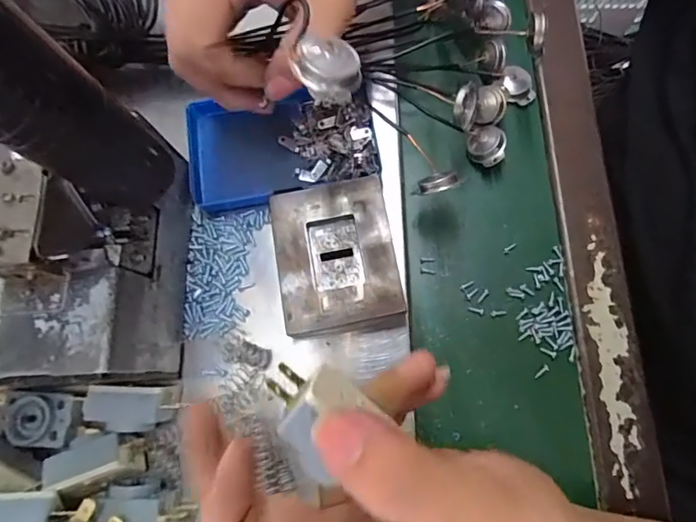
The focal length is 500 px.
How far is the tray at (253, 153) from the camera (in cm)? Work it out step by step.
Edges: (189, 162), (303, 162)
Physical size ≈ 7.1 cm
Apparent size = 303 - 189 = 114 px
Distance from the camera = focal length × physical size / apparent size = 500 × 7.1 / 114 = 31.1 cm
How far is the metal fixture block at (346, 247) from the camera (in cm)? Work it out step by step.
Edges: (321, 184), (348, 331)
Physical size ≈ 8.5 cm
Apparent size = √((348 - 321)² + (331 - 184)²) = 149 px
Distance from the camera = focal length × physical size / apparent size = 500 × 8.5 / 149 = 28.5 cm
